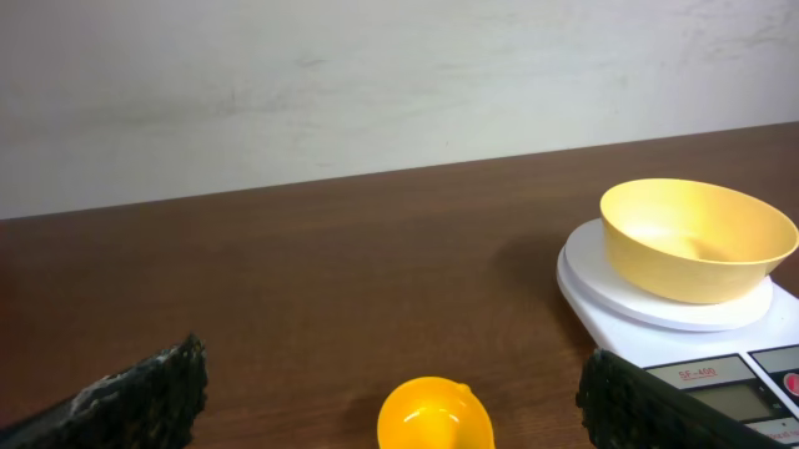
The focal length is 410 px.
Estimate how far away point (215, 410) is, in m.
0.284
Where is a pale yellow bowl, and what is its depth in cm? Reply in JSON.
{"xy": [697, 238], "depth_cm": 33.1}
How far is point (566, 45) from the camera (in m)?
0.556
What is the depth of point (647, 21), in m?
0.551
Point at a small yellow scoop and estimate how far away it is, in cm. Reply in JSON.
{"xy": [433, 417], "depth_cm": 24.3}
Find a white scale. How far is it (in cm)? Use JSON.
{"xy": [719, 348], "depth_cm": 26.3}
